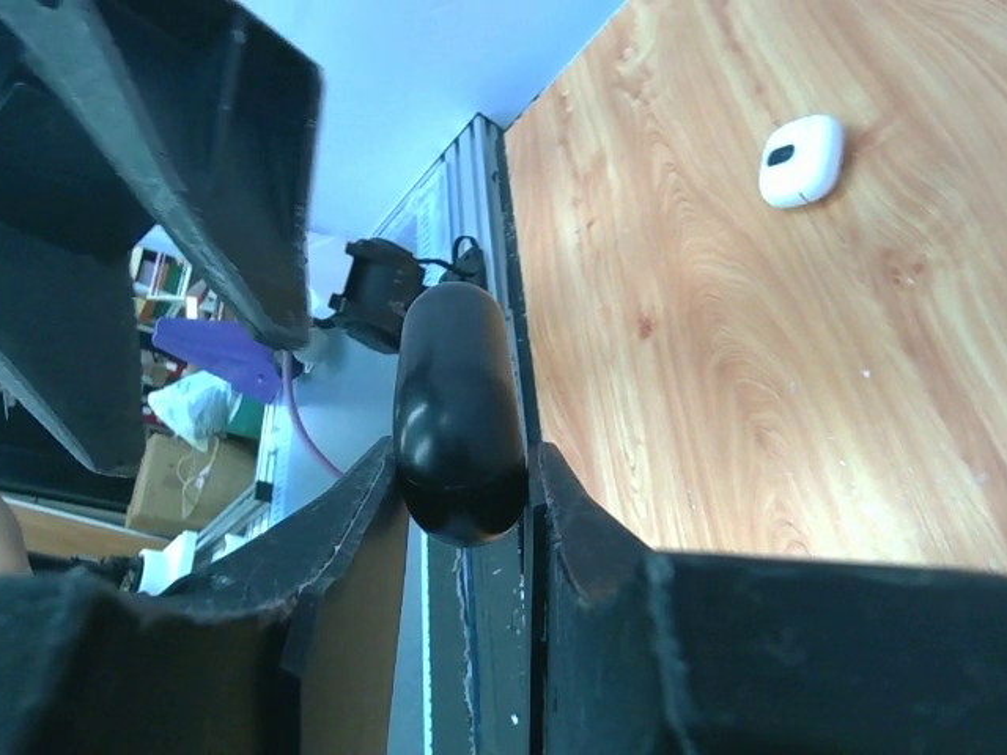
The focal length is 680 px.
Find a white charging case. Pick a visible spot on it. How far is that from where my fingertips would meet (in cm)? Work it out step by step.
Where the fingertips would meet: at (458, 455), depth ≈ 14.9 cm
White charging case: at (804, 145), depth ≈ 38.8 cm
Ahead = object depth - fingertip depth = 38.8 - 14.9 = 23.9 cm
Right of the fingertips ≈ 19.1 cm
Down from the fingertips ≈ -15.0 cm
Straight-line distance = √(ahead² + right² + down²) = √(23.9² + 19.1² + (-15.0)²) = 34.1 cm
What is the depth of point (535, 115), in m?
0.705
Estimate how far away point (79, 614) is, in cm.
3.7
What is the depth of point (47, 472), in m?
4.289
